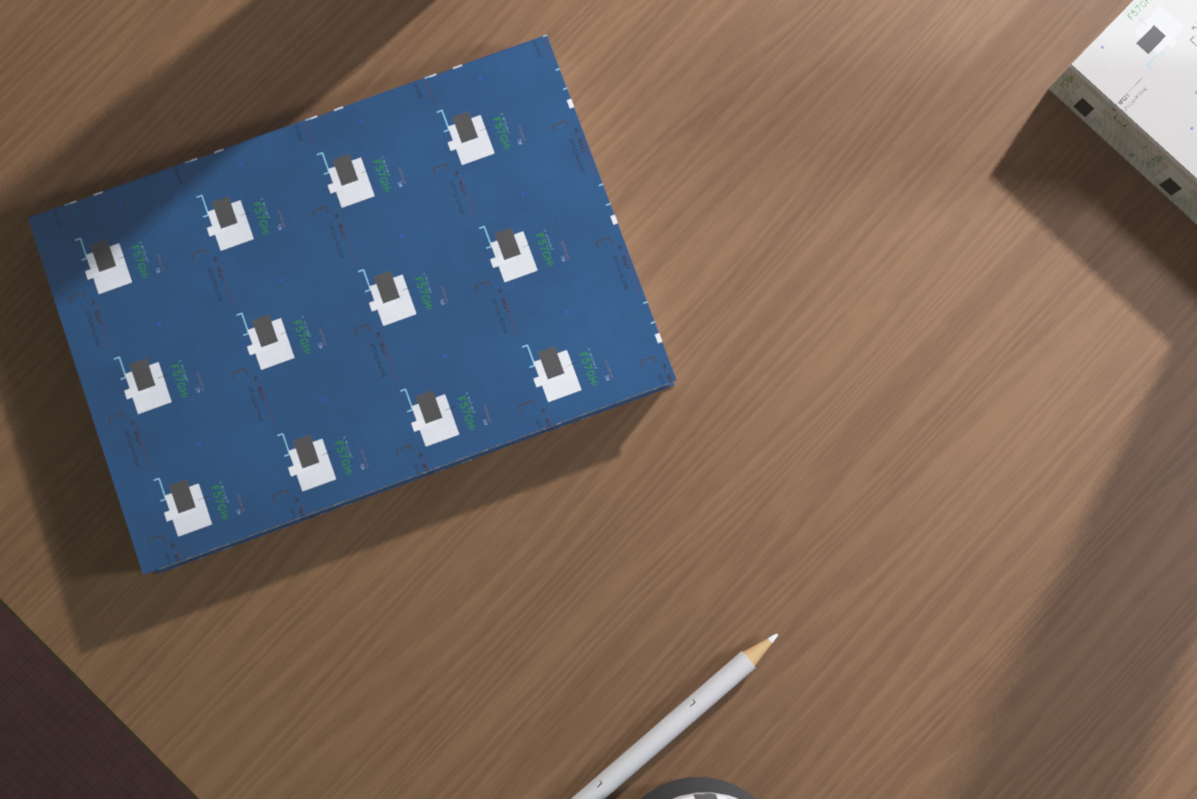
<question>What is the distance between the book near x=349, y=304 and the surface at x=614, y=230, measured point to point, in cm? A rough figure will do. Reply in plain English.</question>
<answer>The distance of the book near x=349, y=304 from the surface at x=614, y=230 is about 12 cm.</answer>
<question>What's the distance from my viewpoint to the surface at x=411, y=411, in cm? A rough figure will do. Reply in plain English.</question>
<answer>The camera sees the surface at x=411, y=411 at a depth of 58 cm.</answer>
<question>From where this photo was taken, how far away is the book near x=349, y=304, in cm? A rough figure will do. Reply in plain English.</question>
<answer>Measured from the camera, the book near x=349, y=304 is 58 cm away.</answer>
